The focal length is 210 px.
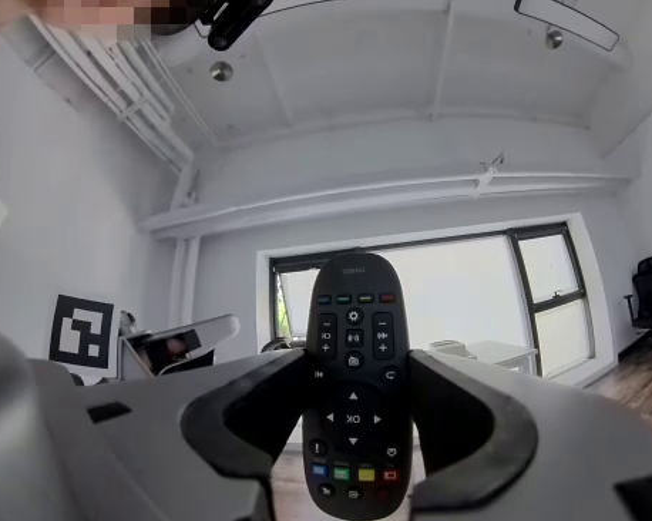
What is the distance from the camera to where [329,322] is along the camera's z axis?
11.1cm

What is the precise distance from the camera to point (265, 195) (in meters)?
1.537

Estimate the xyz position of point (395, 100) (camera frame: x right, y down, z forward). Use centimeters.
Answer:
(69.8, -172.3, 187.7)

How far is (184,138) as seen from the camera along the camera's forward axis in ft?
7.256

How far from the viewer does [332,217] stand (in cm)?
193.7

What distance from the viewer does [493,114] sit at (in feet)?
5.654

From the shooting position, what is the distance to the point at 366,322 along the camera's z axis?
10.8 centimetres

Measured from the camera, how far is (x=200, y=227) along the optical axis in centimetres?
181.6

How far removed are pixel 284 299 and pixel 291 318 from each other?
8.51 inches

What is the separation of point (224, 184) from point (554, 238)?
3.772m

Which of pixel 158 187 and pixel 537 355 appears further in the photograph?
pixel 158 187

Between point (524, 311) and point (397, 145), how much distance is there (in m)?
2.117

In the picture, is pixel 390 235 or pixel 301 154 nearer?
pixel 390 235

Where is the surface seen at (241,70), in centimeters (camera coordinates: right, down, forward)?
(-86.5, -176.8, 157.6)

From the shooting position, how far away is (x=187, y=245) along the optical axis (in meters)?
1.992

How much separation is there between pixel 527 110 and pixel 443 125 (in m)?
1.333

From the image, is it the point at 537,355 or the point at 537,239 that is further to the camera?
the point at 537,239

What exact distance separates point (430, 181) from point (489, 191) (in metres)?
0.629

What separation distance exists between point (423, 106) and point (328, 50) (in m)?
1.185

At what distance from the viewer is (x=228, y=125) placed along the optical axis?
2175mm

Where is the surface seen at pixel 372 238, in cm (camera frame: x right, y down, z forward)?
(39.9, -19.1, 182.3)
